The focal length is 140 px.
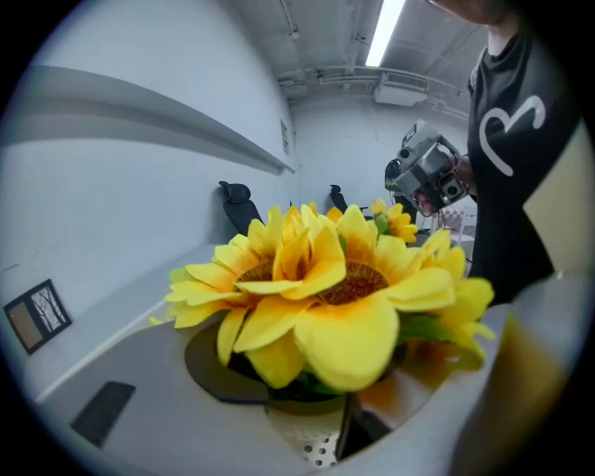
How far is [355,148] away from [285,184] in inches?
62.11

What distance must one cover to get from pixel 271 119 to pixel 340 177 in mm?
1710

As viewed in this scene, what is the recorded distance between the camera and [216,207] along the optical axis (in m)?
0.879

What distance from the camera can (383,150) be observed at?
2.273 metres

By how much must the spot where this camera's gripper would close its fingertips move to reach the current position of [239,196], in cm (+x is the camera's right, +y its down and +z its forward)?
(-42.8, -33.3, 86.8)

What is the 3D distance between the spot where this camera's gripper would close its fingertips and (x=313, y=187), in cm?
290.5

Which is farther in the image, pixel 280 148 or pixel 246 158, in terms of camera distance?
pixel 280 148

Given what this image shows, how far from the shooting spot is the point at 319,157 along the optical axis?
2.616 m

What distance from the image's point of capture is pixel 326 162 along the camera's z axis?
2610mm

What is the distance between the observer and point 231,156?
101.2 cm

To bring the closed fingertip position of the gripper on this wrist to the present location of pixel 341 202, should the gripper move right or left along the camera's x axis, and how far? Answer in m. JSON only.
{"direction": "right", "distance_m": 0.856}

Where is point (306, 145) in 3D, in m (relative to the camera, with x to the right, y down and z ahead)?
(0.208, -1.836, 2.606)

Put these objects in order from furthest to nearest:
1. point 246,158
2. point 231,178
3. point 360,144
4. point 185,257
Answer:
point 360,144 > point 246,158 > point 231,178 > point 185,257

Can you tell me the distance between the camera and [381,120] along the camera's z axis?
209.9 cm

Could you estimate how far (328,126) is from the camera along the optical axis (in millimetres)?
2397

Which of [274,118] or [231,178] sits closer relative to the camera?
[231,178]

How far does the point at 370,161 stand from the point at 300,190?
1.538 metres

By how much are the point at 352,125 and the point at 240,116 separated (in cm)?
247.0

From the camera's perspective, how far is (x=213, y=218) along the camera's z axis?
85.4cm

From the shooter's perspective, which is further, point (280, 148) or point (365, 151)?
point (365, 151)

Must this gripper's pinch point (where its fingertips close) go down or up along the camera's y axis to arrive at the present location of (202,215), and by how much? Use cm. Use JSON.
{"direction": "up", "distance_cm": 17.1}

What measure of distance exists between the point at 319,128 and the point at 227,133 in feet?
7.861

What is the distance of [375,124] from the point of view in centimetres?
216.0

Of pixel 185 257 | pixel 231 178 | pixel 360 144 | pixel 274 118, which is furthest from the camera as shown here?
pixel 360 144

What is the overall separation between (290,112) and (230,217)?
300.9 centimetres

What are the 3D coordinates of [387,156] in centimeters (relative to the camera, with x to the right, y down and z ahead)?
(180.4, -154.7, 229.0)

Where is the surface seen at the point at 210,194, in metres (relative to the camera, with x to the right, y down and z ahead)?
(-0.565, -0.262, 0.825)
